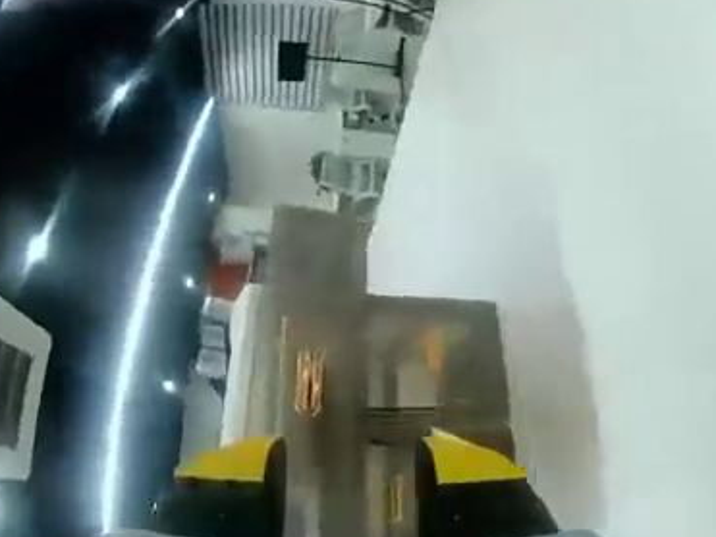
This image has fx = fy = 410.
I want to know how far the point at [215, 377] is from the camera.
4.923 m.
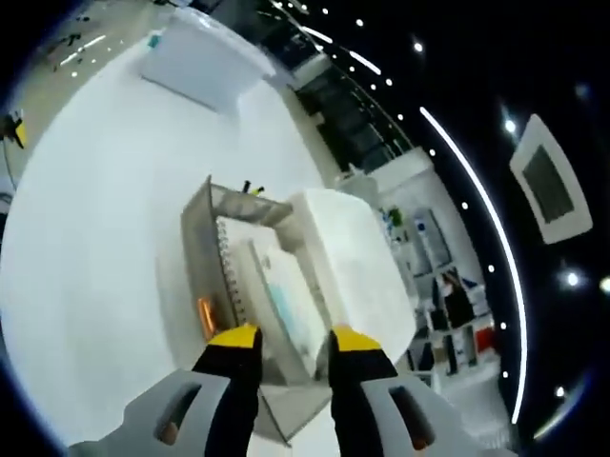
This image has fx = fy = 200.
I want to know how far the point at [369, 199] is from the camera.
2.109 m.
